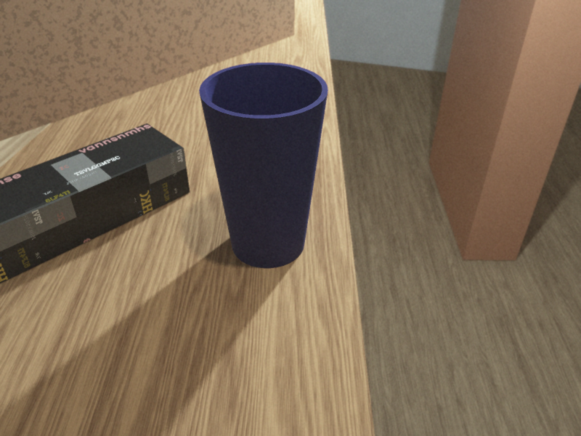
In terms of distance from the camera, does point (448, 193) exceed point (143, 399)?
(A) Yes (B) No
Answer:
A
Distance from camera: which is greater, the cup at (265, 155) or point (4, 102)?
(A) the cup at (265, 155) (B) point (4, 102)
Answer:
B
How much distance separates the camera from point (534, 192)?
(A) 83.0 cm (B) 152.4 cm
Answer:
B
